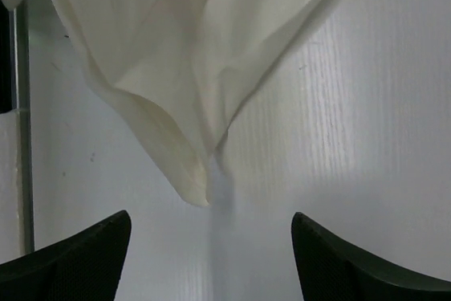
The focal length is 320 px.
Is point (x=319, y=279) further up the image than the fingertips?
no
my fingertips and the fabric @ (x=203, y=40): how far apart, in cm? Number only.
19.0
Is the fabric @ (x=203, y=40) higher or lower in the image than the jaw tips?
higher
